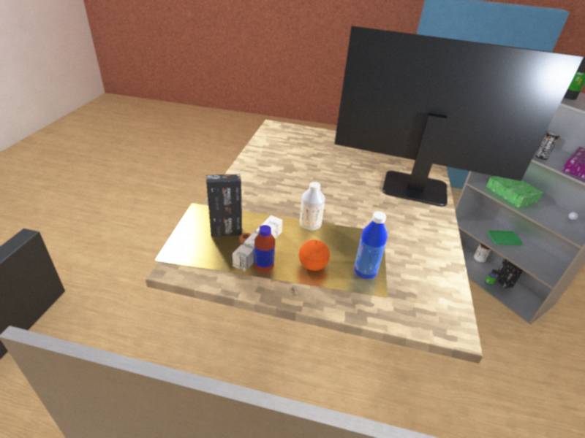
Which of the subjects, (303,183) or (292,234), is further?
(303,183)

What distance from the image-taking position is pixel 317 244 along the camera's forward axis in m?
0.976

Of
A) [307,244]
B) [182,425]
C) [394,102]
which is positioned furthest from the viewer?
[394,102]

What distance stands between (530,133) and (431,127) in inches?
11.27

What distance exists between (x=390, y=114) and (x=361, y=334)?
722mm

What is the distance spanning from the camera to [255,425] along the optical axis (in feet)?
1.782

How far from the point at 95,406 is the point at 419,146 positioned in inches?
43.87

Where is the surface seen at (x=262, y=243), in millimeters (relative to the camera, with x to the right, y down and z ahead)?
(-73, 60, 937)

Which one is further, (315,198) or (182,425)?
(315,198)

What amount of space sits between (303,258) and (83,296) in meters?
1.612

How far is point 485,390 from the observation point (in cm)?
177.5

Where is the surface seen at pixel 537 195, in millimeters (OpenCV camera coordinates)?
(1281, -124, 2004)

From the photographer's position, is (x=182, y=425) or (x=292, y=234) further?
(x=292, y=234)

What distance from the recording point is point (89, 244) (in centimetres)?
238.1

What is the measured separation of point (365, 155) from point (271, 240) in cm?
76.4

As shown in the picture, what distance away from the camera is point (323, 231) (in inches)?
44.87

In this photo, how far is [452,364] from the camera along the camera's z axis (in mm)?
1871

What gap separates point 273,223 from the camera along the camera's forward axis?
3.533ft

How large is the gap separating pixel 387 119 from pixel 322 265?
22.60 inches

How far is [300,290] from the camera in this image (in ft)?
3.112

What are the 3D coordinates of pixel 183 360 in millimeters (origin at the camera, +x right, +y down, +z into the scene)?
(-513, 664, 1796)

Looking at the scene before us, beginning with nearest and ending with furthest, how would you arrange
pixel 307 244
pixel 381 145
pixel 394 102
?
pixel 307 244, pixel 394 102, pixel 381 145

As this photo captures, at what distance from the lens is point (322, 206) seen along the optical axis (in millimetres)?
1105
